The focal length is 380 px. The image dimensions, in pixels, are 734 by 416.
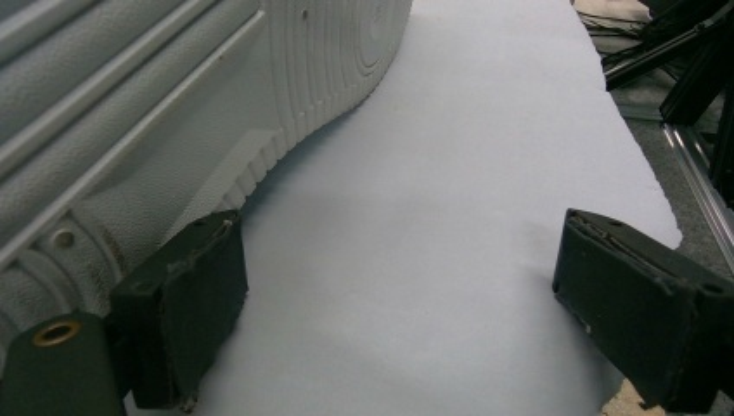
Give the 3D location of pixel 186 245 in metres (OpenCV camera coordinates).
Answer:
(-0.033, 0.007, 0.068)

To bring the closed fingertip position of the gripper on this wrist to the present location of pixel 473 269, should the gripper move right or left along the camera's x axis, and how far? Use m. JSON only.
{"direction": "right", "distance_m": 0.021}

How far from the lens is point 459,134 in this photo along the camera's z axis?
0.143 meters

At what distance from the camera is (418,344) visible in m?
0.092

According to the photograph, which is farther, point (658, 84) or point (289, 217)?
point (658, 84)

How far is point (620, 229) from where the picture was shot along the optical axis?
0.078 meters

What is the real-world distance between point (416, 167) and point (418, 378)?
70mm

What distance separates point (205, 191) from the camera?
0.270 ft

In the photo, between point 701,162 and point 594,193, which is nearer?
point 594,193

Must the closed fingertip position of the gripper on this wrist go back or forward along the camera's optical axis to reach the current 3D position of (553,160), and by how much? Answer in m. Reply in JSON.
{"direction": "forward", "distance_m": 0.021}

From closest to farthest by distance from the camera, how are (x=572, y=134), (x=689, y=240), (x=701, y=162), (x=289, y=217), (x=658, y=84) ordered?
(x=289, y=217)
(x=572, y=134)
(x=689, y=240)
(x=701, y=162)
(x=658, y=84)

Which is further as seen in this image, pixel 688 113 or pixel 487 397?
pixel 688 113

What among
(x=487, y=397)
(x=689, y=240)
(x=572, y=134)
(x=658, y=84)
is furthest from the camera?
(x=658, y=84)

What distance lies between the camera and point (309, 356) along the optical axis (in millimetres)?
90

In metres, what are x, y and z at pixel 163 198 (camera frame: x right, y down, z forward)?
(-0.039, -0.002, 0.072)

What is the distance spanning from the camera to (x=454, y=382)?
0.283 ft

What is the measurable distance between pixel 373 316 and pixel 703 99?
1.333m

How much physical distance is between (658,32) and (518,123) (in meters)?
1.231

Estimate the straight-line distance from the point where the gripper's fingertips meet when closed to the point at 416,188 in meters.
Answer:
0.020

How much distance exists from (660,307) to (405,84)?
0.424ft

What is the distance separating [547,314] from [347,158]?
0.261 ft

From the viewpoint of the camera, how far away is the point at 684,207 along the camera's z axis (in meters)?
0.917

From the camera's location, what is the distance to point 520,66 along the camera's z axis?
17.5 cm

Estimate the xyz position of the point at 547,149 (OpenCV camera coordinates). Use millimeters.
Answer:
(66, -21, 137)

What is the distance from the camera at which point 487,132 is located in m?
0.144

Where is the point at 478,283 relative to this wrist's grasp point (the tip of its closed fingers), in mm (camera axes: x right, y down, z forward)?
(22, 14, -10)

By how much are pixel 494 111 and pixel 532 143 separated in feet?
0.071
